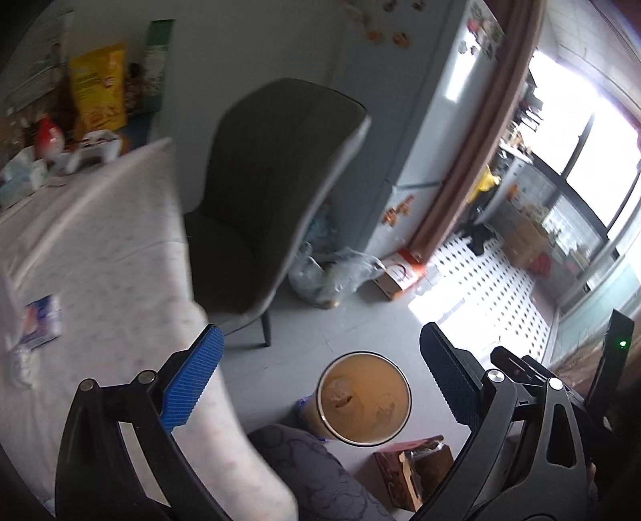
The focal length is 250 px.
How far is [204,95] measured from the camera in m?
0.728

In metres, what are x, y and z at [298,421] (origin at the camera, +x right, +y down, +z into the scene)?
(-0.078, 0.593, 0.745)

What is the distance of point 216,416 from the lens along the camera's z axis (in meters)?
0.167

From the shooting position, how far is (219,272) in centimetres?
59.7

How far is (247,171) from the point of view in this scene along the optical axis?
609mm

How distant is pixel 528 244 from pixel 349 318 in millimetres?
1977

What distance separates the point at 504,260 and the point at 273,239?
7.616 feet

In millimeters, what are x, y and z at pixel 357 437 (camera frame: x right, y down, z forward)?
(107, 515, 561)

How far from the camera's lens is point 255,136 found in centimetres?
56.5

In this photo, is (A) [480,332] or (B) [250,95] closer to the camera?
(B) [250,95]

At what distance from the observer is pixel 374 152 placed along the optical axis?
2.901ft

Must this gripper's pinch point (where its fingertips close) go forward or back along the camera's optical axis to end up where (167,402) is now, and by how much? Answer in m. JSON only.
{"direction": "back", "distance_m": 0.074}

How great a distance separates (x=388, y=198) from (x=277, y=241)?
601mm

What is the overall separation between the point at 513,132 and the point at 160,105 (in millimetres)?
2083

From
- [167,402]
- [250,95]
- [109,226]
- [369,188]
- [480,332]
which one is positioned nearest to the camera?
[167,402]

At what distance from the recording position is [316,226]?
1.058 m

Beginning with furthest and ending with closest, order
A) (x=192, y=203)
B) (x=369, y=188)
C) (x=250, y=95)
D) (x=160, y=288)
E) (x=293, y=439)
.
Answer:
(x=192, y=203)
(x=369, y=188)
(x=250, y=95)
(x=293, y=439)
(x=160, y=288)

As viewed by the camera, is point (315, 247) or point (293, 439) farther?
point (315, 247)

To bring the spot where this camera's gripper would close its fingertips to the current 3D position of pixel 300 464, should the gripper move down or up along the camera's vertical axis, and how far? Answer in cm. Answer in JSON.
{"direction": "down", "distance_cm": 26.8}

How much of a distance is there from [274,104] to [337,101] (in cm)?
18.8

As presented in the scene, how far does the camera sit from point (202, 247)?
63.5cm

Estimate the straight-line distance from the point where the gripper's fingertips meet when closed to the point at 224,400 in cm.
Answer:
14.9

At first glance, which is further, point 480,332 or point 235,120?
point 480,332

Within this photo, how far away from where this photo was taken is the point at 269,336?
869 millimetres

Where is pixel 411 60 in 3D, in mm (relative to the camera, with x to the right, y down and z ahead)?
(310, -668, 597)

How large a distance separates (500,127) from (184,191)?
1.466 m

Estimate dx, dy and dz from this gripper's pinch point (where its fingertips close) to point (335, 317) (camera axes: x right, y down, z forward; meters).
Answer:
(0.068, 0.242, 0.968)
